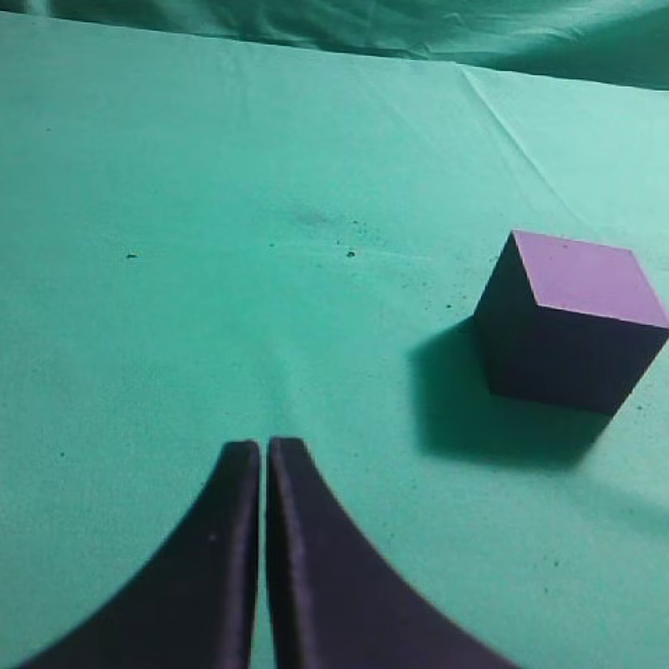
Question: How far should the end effector advance along its axis to be level with the cube near [572, 321]?
A. 0.186 m
B. 0.388 m
Answer: A

Question: is the gripper right of the cube near [572, 321]
A. No
B. Yes
Answer: A

